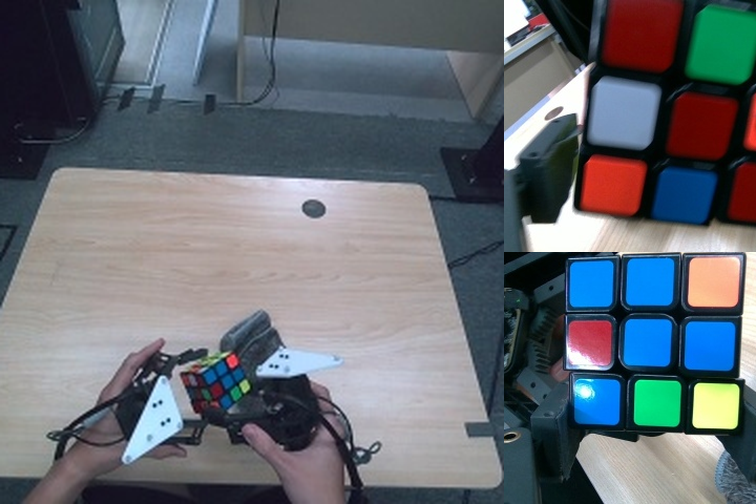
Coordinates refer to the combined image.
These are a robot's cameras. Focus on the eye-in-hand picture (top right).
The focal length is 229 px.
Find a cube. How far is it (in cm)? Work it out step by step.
Location: (631, 115)
Edges: (619, 147), (628, 78)
Size in pixels = √((628 - 619)² + (147 - 78)²) = 70 px
Real size ≈ 2.5 cm
Depth = focal length × real size / size in pixels = 229 × 2.5 / 70 = 8.2 cm
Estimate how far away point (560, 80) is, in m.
1.767
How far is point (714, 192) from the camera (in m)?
0.086
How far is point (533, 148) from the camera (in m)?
0.077
